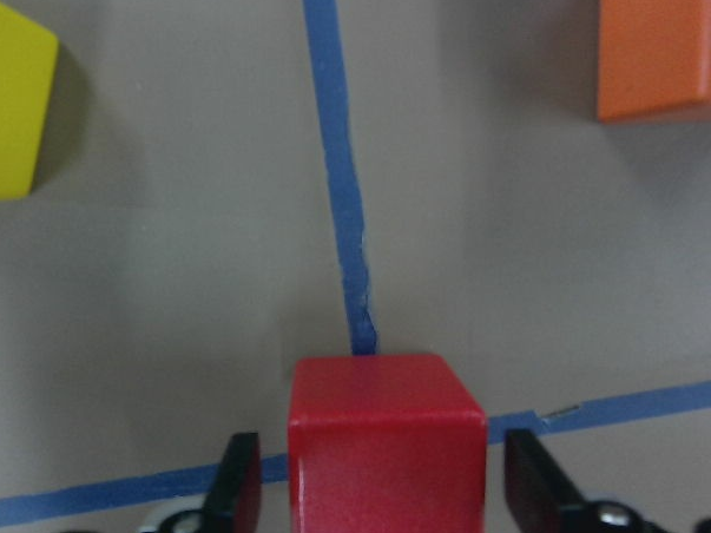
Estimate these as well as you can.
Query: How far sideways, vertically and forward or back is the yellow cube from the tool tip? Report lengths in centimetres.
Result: left 9.4, up 11.1 and back 1.5
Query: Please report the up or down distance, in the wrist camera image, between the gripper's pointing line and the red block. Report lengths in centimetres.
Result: up 1.8
